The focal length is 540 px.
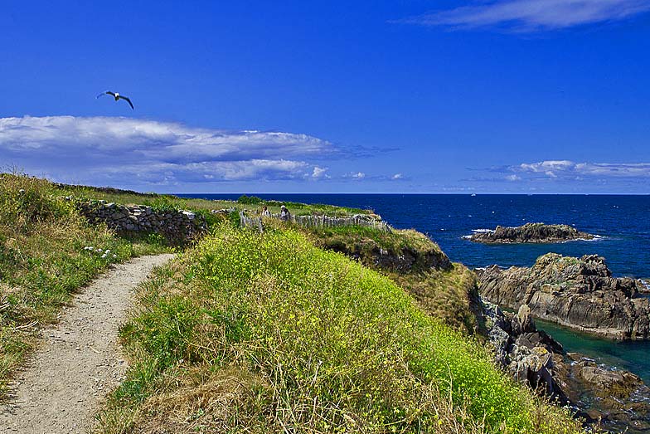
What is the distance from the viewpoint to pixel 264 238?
39.4ft

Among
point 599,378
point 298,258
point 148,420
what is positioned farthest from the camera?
point 599,378

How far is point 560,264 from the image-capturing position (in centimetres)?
4243

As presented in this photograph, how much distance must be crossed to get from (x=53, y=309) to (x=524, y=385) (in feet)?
35.9

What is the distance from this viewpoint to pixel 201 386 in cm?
638

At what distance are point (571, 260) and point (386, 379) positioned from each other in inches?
1615

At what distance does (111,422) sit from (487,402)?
445 cm

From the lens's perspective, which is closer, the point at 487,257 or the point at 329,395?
the point at 329,395

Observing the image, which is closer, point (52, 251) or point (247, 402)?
point (247, 402)

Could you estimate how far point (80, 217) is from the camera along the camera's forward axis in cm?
1602

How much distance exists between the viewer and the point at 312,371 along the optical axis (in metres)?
5.86

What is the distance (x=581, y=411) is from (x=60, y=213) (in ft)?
60.4

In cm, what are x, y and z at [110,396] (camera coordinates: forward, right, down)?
(696, -278, 232)

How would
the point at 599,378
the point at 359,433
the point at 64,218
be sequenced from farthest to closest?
1. the point at 599,378
2. the point at 64,218
3. the point at 359,433

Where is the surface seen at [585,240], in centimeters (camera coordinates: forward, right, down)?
(7591, 3503, 310)

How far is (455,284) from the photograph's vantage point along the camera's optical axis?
76.6ft

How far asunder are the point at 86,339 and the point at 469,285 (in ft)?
59.4

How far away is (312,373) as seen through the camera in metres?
5.86

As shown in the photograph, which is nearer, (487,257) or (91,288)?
(91,288)

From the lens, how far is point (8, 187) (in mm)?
14489

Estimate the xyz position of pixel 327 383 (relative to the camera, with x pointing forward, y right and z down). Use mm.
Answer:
(5695, 14, 1723)

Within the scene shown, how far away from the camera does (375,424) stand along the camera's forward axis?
16.7 ft

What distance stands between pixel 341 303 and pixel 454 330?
916cm
